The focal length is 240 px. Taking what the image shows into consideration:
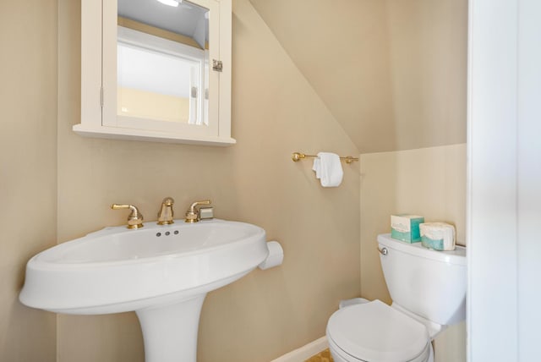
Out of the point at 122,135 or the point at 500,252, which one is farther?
the point at 122,135

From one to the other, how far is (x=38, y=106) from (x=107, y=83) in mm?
214

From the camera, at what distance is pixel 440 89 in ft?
3.56

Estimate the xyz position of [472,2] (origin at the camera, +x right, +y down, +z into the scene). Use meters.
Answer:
(0.25, -0.22, 0.30)

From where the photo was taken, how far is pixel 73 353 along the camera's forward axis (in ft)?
2.80

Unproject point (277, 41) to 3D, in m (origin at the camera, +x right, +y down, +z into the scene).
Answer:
(0.04, -0.80, 1.34)

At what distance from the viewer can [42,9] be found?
0.77 m

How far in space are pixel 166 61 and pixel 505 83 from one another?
109 cm

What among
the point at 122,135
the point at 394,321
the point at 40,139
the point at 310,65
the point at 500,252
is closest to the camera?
the point at 500,252

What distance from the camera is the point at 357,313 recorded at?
1132 millimetres

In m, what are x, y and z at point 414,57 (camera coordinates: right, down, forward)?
(0.66, -0.56, 1.08)

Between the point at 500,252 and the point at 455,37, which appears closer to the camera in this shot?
the point at 500,252

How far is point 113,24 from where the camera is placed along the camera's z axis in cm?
86

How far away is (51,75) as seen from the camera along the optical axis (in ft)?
2.63

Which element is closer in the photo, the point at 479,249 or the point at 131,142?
the point at 479,249

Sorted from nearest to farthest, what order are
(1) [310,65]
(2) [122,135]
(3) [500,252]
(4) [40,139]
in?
(3) [500,252] < (4) [40,139] < (2) [122,135] < (1) [310,65]

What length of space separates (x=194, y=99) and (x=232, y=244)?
2.29ft

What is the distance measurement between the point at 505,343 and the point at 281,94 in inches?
51.5

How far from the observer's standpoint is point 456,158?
1.17 meters

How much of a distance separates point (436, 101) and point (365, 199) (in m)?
0.76

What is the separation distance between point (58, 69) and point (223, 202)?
794mm

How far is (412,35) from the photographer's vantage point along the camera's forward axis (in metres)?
1.03

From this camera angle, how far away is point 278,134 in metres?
1.35
